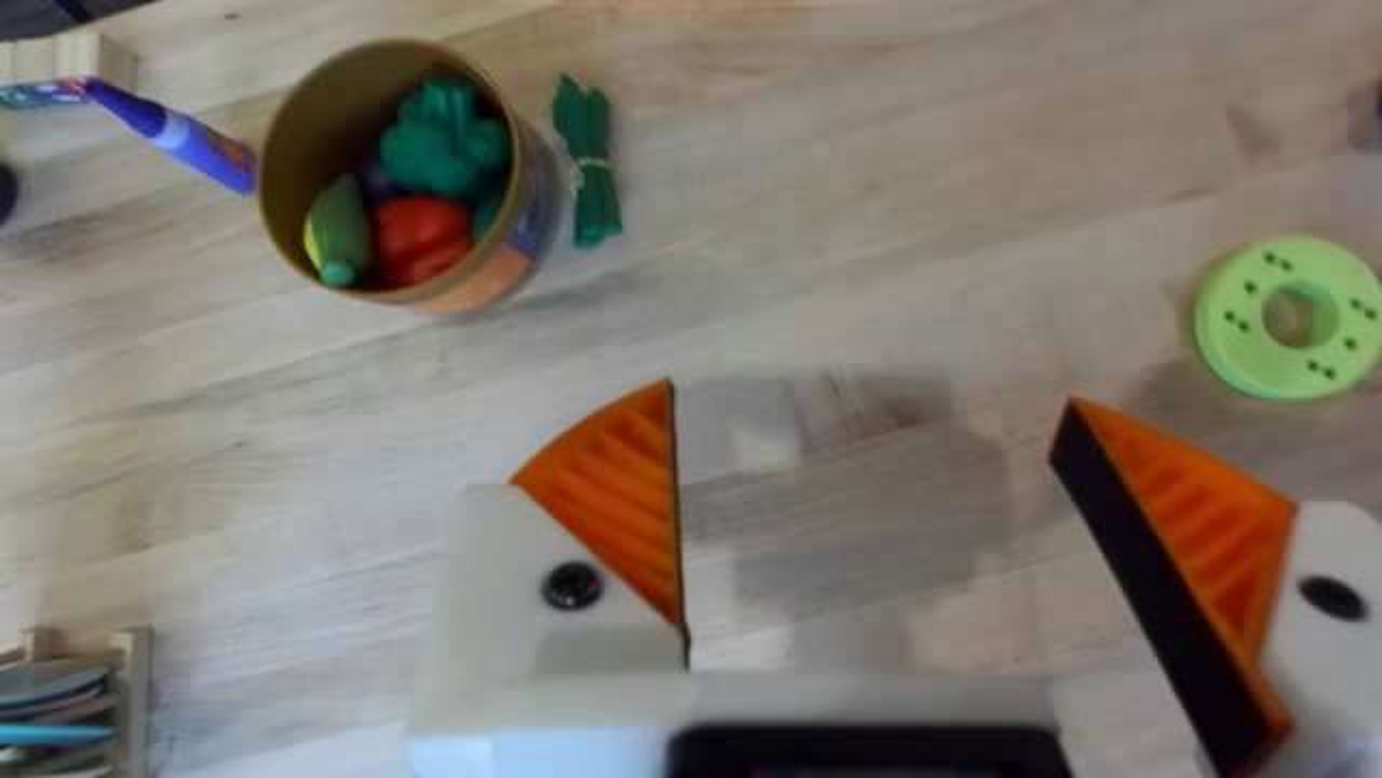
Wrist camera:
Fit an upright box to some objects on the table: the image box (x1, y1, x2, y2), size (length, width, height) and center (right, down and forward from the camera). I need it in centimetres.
- brown cylindrical container: [257, 41, 555, 313], [13.9, 13.0, 9.4], [-14.6, -10.7, 44.3] cm
- green toy vegetable bundle: [553, 76, 622, 249], [9.9, 3.2, 2.2], [-6.1, -13.5, 47.3] cm

